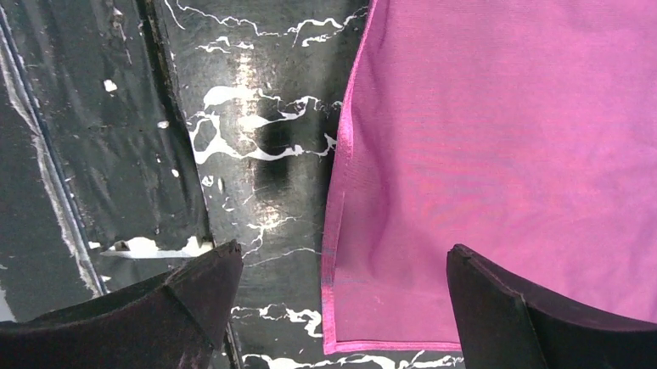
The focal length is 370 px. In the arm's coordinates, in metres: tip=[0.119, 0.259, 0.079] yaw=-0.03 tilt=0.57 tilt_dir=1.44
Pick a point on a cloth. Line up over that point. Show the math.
Cloth: at (528, 139)
Going straight down, the gripper lands at: (337, 203)
Offset right in the image ≈ 0.109 m
Offset up in the image ≈ 0.035 m
Image right, in the arm's axes = (cos(yaw), sin(yaw)) = (cos(-0.03), sin(-0.03)) = (1.000, -0.030)
Image up, in the arm's axes = (-sin(yaw), cos(yaw)) = (0.030, 1.000)
Move = offset right * image right + offset up * image up = 0.109 * (1.000, -0.030) + 0.035 * (0.030, 1.000) = (0.110, 0.032) m
Target = tip + move = (0.119, 0.259) + (0.110, 0.032) = (0.229, 0.291) m
Length of the move = sqrt(0.110^2 + 0.032^2) = 0.115 m
Lined up before moving (within 0.02 m)? 0.115 >= 0.02, so no
